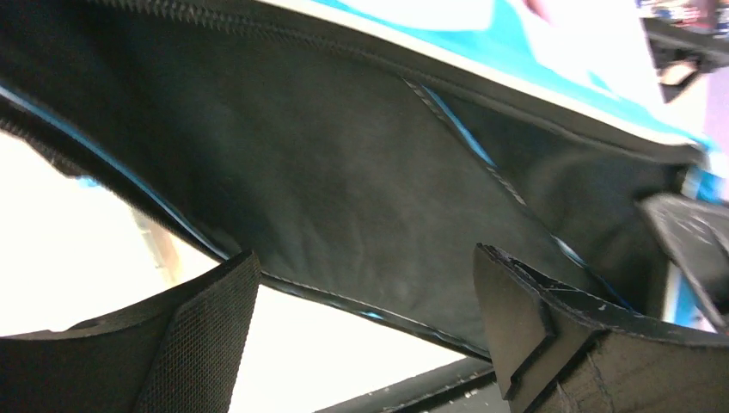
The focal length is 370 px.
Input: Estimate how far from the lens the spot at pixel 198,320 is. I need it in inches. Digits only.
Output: 3.7
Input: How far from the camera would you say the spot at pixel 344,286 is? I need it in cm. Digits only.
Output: 29.9
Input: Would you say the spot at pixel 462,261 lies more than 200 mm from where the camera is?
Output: yes
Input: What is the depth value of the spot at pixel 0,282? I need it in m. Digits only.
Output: 0.196
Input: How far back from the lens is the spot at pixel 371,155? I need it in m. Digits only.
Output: 0.286
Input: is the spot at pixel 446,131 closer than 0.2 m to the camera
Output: no
